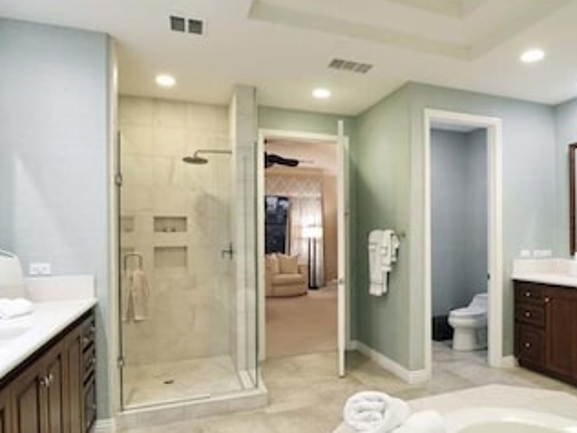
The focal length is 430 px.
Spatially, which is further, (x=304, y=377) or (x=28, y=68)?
(x=304, y=377)

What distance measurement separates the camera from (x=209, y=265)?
175 inches

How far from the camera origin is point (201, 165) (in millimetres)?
4443

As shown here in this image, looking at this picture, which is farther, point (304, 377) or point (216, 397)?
point (304, 377)

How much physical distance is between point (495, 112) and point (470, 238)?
1.86 meters

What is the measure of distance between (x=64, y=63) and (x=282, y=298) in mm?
5977

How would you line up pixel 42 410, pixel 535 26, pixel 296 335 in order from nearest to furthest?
pixel 42 410 → pixel 535 26 → pixel 296 335

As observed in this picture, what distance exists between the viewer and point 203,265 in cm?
443

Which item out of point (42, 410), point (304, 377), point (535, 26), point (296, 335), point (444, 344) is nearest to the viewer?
point (42, 410)

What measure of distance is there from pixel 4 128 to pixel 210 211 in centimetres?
186

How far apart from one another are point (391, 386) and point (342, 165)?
1.97 meters

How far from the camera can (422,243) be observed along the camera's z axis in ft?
11.8

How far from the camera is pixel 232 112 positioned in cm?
405

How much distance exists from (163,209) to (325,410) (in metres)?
2.43

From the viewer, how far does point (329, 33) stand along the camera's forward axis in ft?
9.49

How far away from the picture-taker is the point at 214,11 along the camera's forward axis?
2.71 m

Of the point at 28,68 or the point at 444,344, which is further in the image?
the point at 444,344

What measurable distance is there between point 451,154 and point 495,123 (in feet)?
4.73

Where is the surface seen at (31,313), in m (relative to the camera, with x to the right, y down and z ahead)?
(-1.31, 0.53, 2.51)

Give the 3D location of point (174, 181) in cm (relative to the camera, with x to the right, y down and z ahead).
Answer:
(-102, -31, 440)

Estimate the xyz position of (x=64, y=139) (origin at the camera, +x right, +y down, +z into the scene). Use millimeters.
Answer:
(-1339, -457, 3000)

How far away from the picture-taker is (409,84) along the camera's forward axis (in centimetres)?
368

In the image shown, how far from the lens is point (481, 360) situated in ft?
13.0
